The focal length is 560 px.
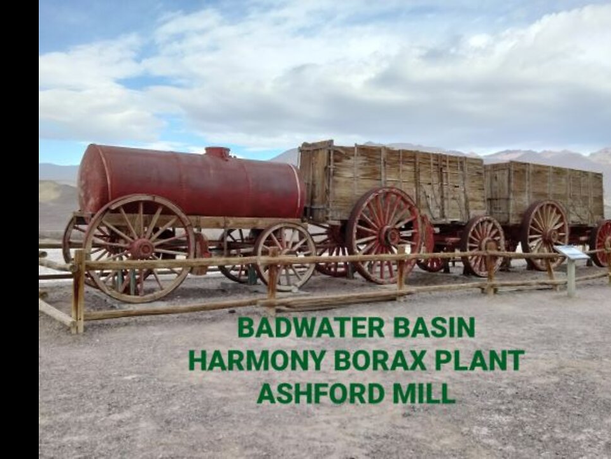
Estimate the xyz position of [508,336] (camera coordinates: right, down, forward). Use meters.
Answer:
(2.80, 1.48, 7.53)

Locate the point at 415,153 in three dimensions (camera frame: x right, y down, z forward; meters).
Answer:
(2.65, -1.84, 13.36)

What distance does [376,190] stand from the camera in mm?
12435

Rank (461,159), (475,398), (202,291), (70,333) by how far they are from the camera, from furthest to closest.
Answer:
1. (461,159)
2. (202,291)
3. (70,333)
4. (475,398)

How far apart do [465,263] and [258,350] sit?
8.74 metres

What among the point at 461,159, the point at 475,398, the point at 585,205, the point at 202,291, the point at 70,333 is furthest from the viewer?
the point at 585,205

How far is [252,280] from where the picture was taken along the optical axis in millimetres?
12455

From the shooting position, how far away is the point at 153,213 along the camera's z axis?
1019 centimetres

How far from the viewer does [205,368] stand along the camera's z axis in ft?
19.7

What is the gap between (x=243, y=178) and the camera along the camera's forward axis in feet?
35.7

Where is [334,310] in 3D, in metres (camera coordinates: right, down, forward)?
(0.49, 1.36, 9.45)

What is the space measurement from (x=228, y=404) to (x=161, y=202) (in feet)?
18.5

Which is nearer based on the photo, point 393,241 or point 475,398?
point 475,398

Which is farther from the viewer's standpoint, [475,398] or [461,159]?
[461,159]

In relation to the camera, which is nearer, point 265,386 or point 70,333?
point 265,386

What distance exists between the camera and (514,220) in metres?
15.6

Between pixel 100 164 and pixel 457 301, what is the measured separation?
696 cm

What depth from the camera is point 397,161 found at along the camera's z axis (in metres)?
13.1

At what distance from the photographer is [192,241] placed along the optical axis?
1000 centimetres

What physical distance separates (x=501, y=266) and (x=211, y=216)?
32.4 ft

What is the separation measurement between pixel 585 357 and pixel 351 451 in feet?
12.9

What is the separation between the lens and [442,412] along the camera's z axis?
4.67 metres

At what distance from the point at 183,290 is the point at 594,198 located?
45.9 ft
